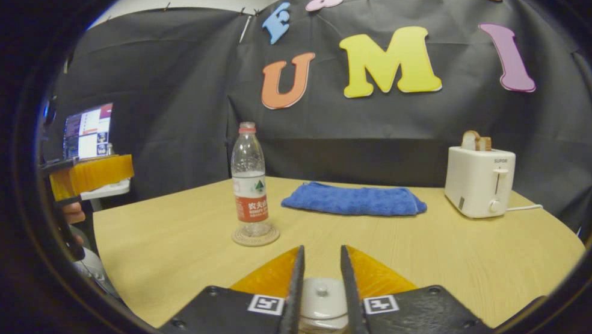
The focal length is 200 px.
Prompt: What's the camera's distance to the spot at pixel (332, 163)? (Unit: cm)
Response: About 83.1cm from the camera.

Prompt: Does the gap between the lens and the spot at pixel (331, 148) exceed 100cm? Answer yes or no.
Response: No.

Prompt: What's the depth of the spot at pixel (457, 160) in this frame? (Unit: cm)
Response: Roughly 37.9cm.

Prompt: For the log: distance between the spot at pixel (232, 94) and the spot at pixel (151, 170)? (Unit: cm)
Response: Around 78.9cm.

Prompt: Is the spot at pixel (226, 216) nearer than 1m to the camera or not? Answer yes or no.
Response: Yes.

